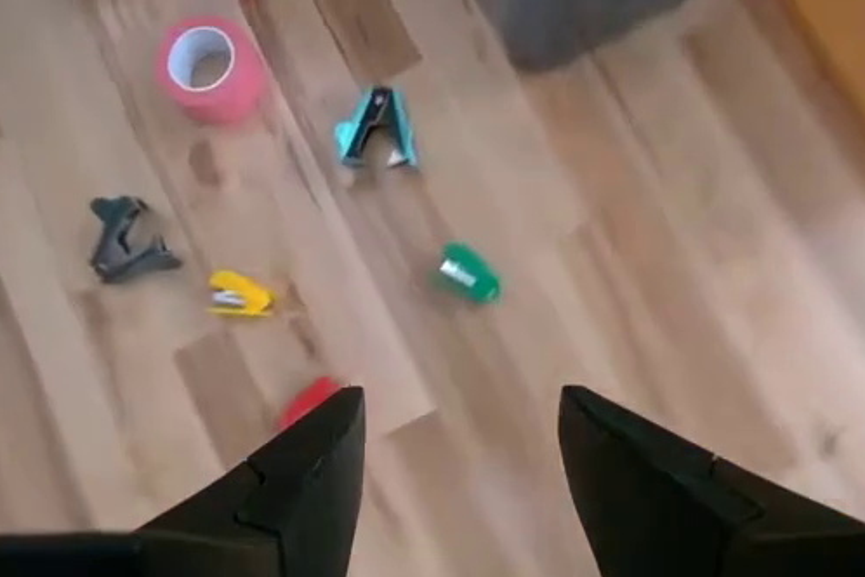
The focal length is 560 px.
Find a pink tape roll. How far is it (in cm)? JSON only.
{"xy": [219, 103], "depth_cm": 34.1}
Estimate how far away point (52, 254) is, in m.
0.366
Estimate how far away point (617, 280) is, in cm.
32.2
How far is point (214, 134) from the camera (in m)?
0.361
